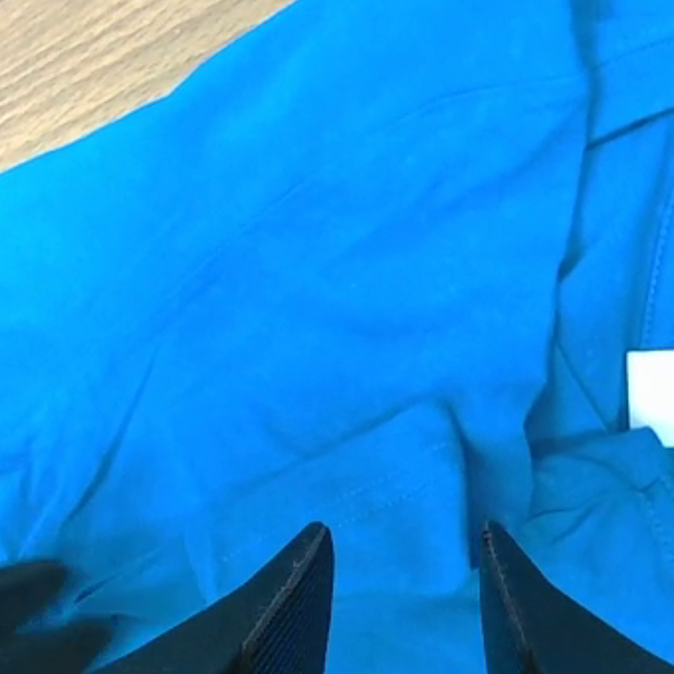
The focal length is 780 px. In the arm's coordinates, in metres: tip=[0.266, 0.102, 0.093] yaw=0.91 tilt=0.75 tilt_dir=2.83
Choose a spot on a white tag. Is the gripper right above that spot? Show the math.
White tag: pixel (673, 385)
Where the gripper would land: (474, 481)
Gap right in the picture ~ 0.049 m
Gap up in the picture ~ 0.024 m
Picture right, in the arm's axes = (cos(yaw), sin(yaw)) = (cos(0.91), sin(0.91)) = (0.614, 0.790)
Picture up, in the arm's axes = (-sin(yaw), cos(yaw)) = (-0.790, 0.614)
Move = gap right * picture right + gap up * picture up = 0.049 * (0.614, 0.790) + 0.024 * (-0.790, 0.614) = (0.011, 0.053) m
Goal = tip + move = (0.266, 0.102) + (0.011, 0.053) = (0.277, 0.155) m
Distance to move = sqrt(0.011**2 + 0.053**2) = 0.054 m
Lined up (within 0.02 m)? 0.054 >= 0.02, so no
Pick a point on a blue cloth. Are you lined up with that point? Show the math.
Blue cloth: pixel (341, 286)
Where the gripper would land: (474, 481)
Gap right in the picture ~ -0.041 m
Gap up in the picture ~ 0.050 m
Picture right, in the arm's axes = (cos(yaw), sin(yaw)) = (cos(0.91), sin(0.91)) = (0.614, 0.790)
Picture up, in the arm's axes = (-sin(yaw), cos(yaw)) = (-0.790, 0.614)
Move = gap right * picture right + gap up * picture up = -0.041 * (0.614, 0.790) + 0.050 * (-0.790, 0.614) = (-0.065, -0.002) m
Goal = tip + move = (0.266, 0.102) + (-0.065, -0.002) = (0.201, 0.100) m
Distance to move = sqrt((-0.065)**2 + (-0.002)**2) = 0.065 m
Lined up (within 0.02 m)? 0.065 >= 0.02, so no
